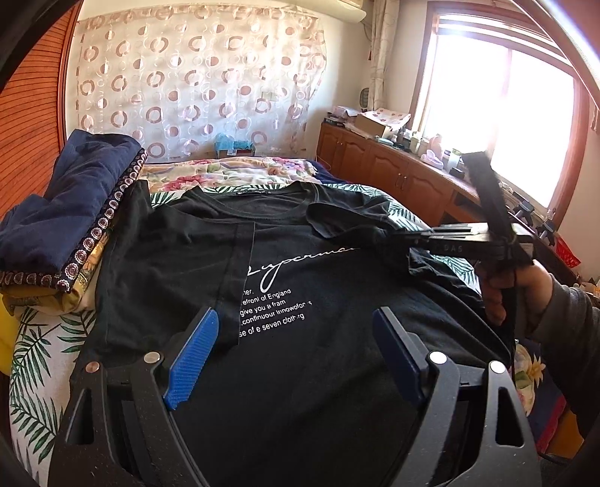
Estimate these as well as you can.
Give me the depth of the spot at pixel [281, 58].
Estimated at 146.2 centimetres.
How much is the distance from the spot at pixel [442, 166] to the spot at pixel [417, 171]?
Roughly 22.6 centimetres.
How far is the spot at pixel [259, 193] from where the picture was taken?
The camera is 38.0 centimetres from the spot at pixel [259, 193].
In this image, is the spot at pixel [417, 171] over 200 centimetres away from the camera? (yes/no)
no
